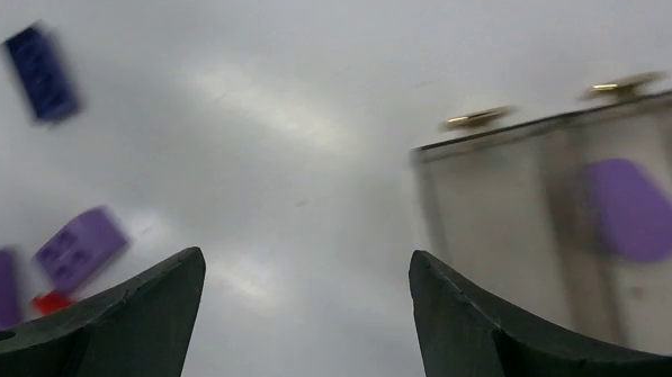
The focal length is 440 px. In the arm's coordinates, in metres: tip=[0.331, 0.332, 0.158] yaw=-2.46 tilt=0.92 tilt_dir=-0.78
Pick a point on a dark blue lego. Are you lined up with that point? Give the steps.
Dark blue lego: pixel (47, 88)
Going straight down, the gripper lands at: (346, 241)
Offset right in the image ~ -0.204 m
Offset up in the image ~ 0.105 m
Image right, in the arm's axes = (cos(yaw), sin(yaw)) = (cos(-2.46), sin(-2.46)) = (-0.777, -0.630)
Image up, in the arm's axes = (-sin(yaw), cos(yaw)) = (0.630, -0.777)
Move = offset right * image right + offset up * image up = -0.204 * (-0.777, -0.630) + 0.105 * (0.630, -0.777) = (0.225, 0.047) m
New position = tip + move = (0.331, 0.332) + (0.225, 0.047) = (0.556, 0.379) m
Length of the move = sqrt(0.225**2 + 0.047**2) = 0.230 m
Lined up (within 0.02 m)? 0.230 >= 0.02, so no
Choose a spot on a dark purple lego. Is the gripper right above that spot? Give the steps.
Dark purple lego: pixel (633, 209)
Going straight down, the gripper lands at: (346, 241)
Offset right in the image ~ 0.159 m
Offset up in the image ~ 0.018 m
Image right, in the arm's axes = (cos(yaw), sin(yaw)) = (cos(-2.46), sin(-2.46)) = (-0.777, -0.630)
Image up, in the arm's axes = (-sin(yaw), cos(yaw)) = (0.630, -0.777)
Move = offset right * image right + offset up * image up = 0.159 * (-0.777, -0.630) + 0.018 * (0.630, -0.777) = (-0.112, -0.114) m
New position = tip + move = (0.331, 0.332) + (-0.112, -0.114) = (0.219, 0.218) m
Length of the move = sqrt((-0.112)**2 + (-0.114)**2) = 0.160 m
Lined up (within 0.02 m)? 0.160 >= 0.02, so no
